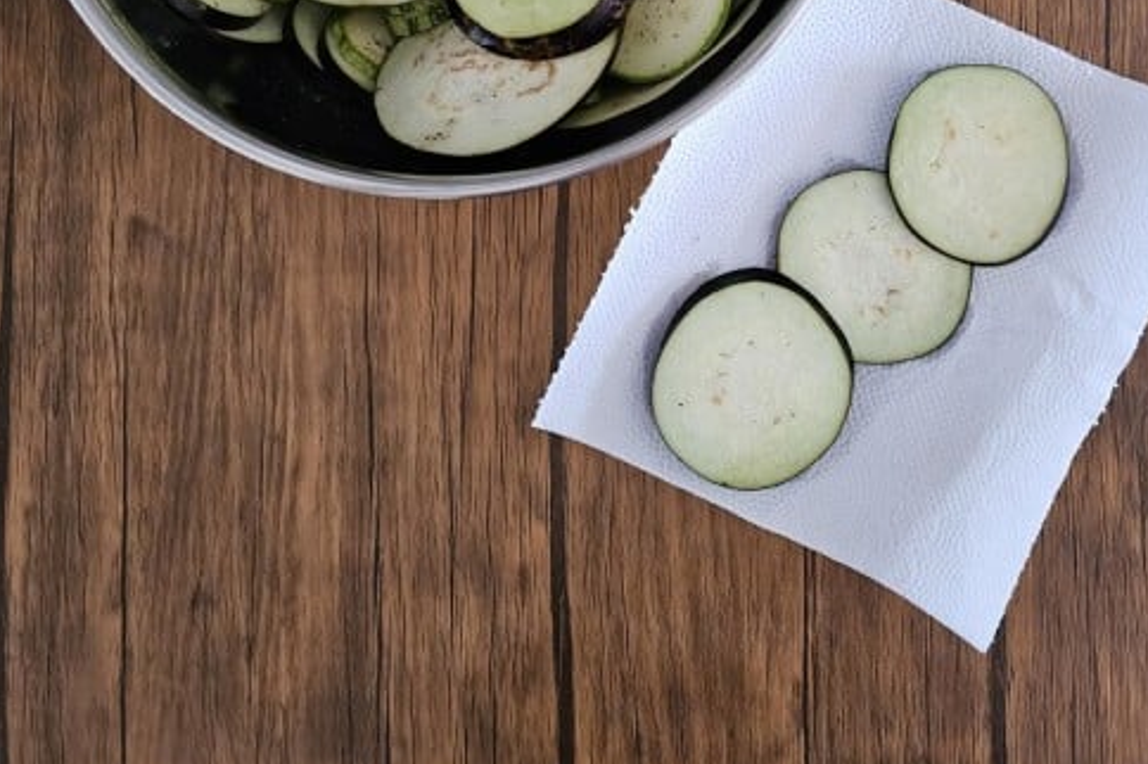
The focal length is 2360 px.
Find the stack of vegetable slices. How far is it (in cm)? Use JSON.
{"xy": [859, 278], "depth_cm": 93.0}
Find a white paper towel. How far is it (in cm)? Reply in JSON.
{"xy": [1011, 349], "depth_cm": 93.6}
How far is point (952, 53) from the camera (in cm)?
93.2
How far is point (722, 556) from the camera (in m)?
0.93
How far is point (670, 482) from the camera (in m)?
0.93
